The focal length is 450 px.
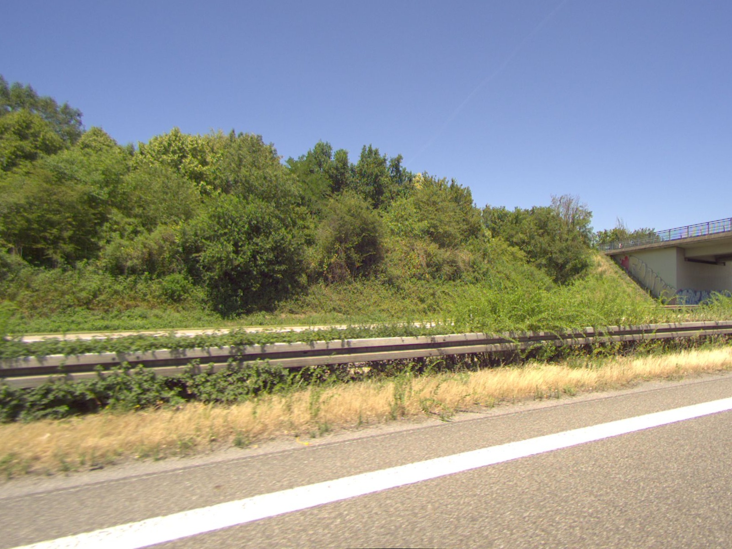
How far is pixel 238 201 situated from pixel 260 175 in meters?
2.44

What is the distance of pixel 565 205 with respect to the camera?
54.5 metres

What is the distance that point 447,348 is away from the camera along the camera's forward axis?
6.76 meters

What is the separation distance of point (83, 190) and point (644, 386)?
1083 inches

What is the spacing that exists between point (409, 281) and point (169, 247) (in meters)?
15.9

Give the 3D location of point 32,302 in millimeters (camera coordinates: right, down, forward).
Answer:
(-15753, 1272, 22574)

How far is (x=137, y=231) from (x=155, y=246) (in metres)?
1.32

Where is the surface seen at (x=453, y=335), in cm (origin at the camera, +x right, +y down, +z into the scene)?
(136, 90, 687)

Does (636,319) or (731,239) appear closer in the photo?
(636,319)

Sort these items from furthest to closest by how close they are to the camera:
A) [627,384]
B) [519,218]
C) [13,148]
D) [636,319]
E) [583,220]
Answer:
[519,218] > [583,220] > [13,148] > [636,319] > [627,384]

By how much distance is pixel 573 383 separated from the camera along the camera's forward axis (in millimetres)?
6472

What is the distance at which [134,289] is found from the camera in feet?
82.4

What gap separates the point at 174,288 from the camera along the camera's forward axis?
995 inches

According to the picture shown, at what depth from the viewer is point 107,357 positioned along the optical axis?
487cm

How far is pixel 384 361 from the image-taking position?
6.63 m

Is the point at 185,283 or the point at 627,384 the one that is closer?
the point at 627,384

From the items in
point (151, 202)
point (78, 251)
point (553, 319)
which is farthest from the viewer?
point (151, 202)

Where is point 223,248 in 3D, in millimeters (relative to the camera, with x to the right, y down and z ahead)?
(-7413, -1313, 24267)

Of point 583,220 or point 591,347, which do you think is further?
point 583,220

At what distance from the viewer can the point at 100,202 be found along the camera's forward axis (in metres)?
25.9

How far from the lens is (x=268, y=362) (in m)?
5.61

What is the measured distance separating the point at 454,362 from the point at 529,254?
51308mm

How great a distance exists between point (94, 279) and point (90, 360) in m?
22.2
